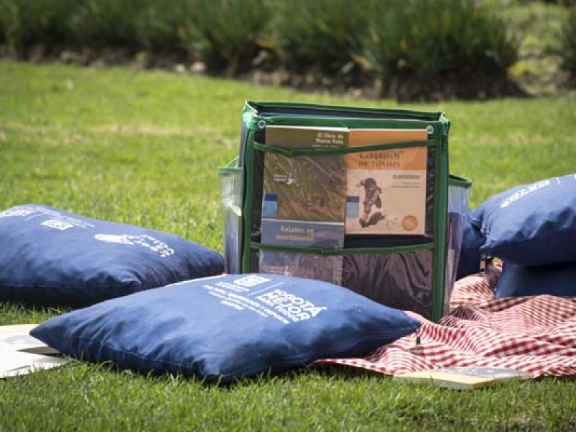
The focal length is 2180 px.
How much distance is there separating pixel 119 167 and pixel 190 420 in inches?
454

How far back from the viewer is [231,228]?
29.8 feet

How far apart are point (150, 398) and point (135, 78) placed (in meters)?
21.2

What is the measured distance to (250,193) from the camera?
8681 millimetres

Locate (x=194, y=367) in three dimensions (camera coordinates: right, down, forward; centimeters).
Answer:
(-29, 47, 680)

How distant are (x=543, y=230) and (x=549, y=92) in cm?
1568

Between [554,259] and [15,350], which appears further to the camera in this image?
[554,259]

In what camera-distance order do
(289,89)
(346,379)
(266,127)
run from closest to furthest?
1. (346,379)
2. (266,127)
3. (289,89)

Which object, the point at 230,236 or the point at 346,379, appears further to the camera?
the point at 230,236

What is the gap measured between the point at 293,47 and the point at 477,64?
2547 millimetres

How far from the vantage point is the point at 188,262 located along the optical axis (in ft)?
31.0

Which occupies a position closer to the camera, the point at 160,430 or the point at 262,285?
the point at 160,430

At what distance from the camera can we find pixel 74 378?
6.91m

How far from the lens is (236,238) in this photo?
29.1 ft

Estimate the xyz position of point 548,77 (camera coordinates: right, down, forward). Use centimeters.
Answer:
(302, -161, 2527)

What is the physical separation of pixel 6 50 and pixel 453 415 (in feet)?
88.2

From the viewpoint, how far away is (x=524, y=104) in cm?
2310

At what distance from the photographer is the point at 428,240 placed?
8.80m

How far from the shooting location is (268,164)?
8666 millimetres

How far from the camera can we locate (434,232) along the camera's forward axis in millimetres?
8794

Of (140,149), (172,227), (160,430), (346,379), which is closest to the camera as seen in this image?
(160,430)

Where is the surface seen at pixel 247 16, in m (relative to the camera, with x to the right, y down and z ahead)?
(-0.50, -2.47, 26.93)

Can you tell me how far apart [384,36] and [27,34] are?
9.63 m
